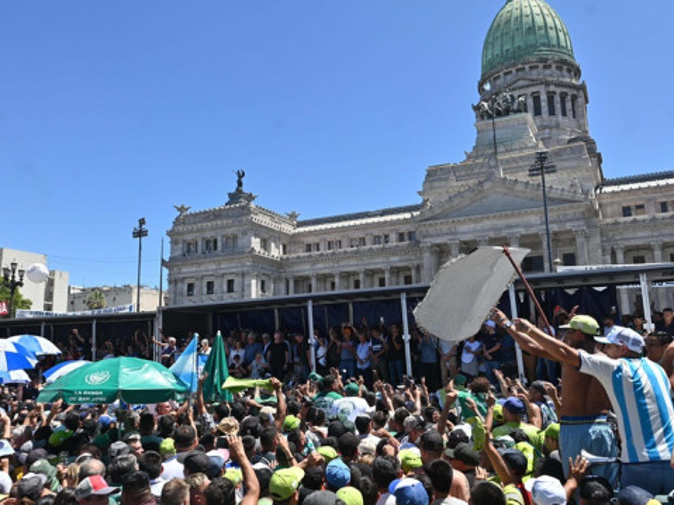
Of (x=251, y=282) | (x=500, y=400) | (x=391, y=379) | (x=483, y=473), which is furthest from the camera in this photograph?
(x=251, y=282)

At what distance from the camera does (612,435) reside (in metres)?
4.90

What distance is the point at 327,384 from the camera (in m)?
9.76

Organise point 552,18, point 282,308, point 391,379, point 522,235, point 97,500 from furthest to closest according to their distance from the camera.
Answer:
point 552,18 → point 522,235 → point 282,308 → point 391,379 → point 97,500

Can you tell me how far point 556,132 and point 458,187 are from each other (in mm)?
20918

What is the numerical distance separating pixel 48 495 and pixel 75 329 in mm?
20650

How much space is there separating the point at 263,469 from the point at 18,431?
15.6 ft

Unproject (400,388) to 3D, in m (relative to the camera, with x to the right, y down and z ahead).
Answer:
(1.26, 2.74, 11.69)

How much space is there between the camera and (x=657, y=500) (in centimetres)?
383

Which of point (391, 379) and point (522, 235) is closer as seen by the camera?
point (391, 379)

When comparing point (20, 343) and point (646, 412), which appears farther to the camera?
point (20, 343)

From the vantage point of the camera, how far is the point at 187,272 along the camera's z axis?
61.8 metres

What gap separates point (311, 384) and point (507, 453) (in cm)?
675

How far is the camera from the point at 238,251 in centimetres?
5898

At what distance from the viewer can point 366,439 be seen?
603cm

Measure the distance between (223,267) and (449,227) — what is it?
2365 centimetres

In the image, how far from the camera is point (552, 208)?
4668 cm

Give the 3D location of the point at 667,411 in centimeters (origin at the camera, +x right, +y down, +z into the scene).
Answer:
(250, 121, 454)

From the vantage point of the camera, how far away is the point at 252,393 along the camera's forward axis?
513 inches

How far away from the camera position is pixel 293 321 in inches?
815

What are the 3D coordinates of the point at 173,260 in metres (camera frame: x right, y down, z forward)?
(-17.91, 0.94, 62.48)

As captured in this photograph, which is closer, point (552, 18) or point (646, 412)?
point (646, 412)

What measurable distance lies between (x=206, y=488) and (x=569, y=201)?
153 ft
